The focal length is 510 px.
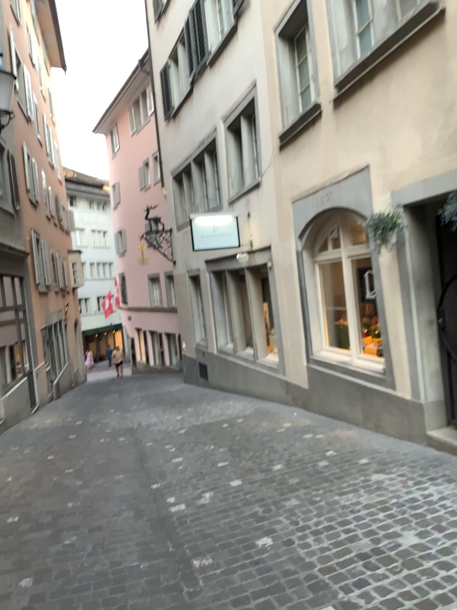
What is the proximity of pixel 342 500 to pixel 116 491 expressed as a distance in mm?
2019

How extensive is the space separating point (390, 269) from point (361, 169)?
996mm

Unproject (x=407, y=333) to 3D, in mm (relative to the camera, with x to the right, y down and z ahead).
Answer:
(1589, 272, 4582)

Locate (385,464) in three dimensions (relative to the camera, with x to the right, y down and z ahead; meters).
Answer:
(1.28, 1.32, 4.18)

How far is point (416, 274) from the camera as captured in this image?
4543 mm

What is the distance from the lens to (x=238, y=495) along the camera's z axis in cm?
407

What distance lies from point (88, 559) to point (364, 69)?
14.8 feet

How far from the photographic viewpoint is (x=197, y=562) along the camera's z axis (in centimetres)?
308

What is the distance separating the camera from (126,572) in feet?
10.1

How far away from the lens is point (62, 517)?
4016mm

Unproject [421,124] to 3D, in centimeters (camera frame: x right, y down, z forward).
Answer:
(153, -143, 408)

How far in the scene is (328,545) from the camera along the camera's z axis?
3.01 metres

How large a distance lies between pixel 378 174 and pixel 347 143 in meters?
0.50

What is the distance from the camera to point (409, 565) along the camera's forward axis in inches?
106

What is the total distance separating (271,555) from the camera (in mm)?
3014

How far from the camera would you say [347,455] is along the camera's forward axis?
15.0 ft
